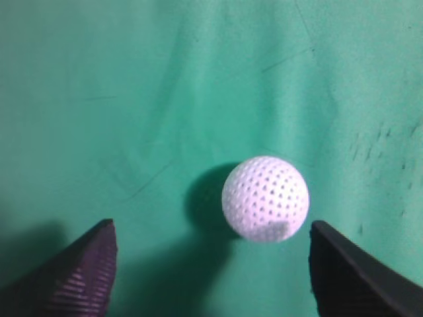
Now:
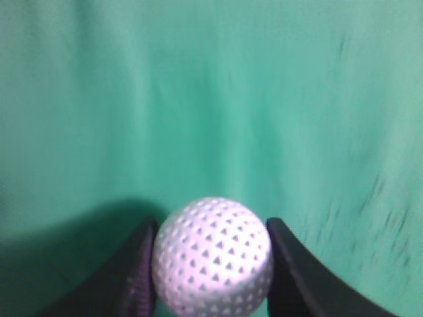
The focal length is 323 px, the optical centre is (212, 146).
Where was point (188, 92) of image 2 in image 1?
[254, 9]
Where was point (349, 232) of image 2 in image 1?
[400, 152]
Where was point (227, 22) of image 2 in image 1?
out of view
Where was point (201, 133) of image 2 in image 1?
[263, 48]
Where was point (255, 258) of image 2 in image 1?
moved
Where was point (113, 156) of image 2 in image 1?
[179, 67]
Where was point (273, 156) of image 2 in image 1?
[330, 73]
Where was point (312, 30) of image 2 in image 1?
out of view
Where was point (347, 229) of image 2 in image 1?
[397, 149]
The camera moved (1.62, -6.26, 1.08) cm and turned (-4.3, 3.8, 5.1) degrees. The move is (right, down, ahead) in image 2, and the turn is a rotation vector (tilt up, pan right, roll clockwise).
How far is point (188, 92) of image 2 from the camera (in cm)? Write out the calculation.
In image 1: (254, 9)
Lens distortion: small
Without the rotation = (254, 9) rotated by (4.3, -3.8, -5.1) degrees = (220, -22)
Shift in y = -22 − 92 = -114 px
Pixels from centre = -22 − 146 = -168 px
Depth = (focal length × move down − pixels from centre × move ahead) ÷ shift = (323 × (-6.26) − (-168) × 1.08) ÷ (-114) = (-2021.98 − (-181.44)) ÷ (-114) = -1840.54 ÷ (-114) = 16.1 cm
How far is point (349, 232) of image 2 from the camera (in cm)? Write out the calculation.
In image 1: (400, 152)
Lens distortion: small
Without the rotation = (400, 152) rotated by (4.3, -3.8, -5.1) degrees = (372, 113)
Shift in y = 113 − 232 = -119 px
Pixels from centre = 113 − 146 = -33 px
Depth = (focal length × move down − pixels from centre × move ahead) ÷ shift = (323 × (-6.26) − (-33) × 1.08) ÷ (-119) = (-2021.98 − (-35.64)) ÷ (-119) = -1986.34 ÷ (-119) = 16.7 cm
